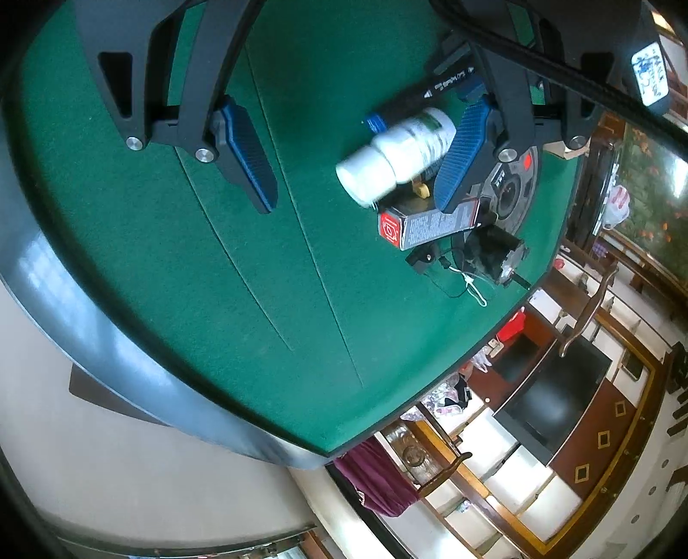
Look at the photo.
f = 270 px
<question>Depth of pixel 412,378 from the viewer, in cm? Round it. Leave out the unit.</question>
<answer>44</answer>
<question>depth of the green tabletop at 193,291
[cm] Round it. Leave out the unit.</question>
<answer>14</answer>
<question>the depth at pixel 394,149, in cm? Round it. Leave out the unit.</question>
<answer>13</answer>
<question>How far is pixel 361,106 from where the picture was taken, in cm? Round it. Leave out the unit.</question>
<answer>14</answer>
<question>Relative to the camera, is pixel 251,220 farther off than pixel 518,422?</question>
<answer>No.</answer>
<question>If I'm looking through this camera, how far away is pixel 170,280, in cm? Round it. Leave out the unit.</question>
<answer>13</answer>
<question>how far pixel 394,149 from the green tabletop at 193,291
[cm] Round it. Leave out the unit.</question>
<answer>15</answer>
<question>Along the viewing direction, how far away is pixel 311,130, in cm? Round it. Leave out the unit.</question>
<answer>13</answer>
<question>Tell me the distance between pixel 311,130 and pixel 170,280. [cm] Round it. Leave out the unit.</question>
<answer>12</answer>
